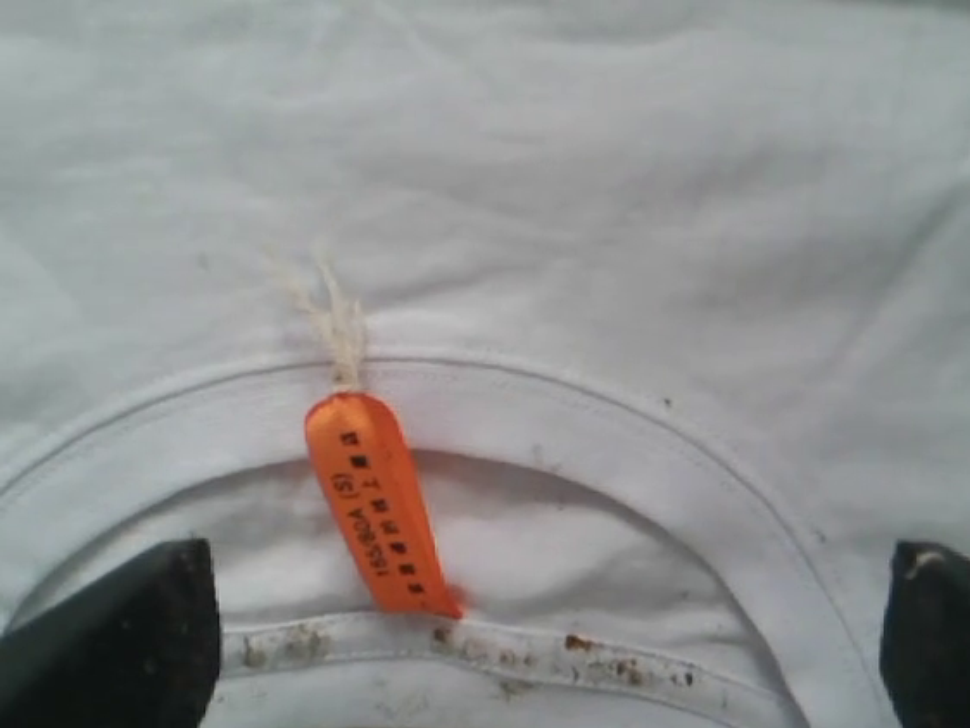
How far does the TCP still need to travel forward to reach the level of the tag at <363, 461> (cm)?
Around 3.4 centimetres.

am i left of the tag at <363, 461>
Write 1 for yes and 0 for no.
0

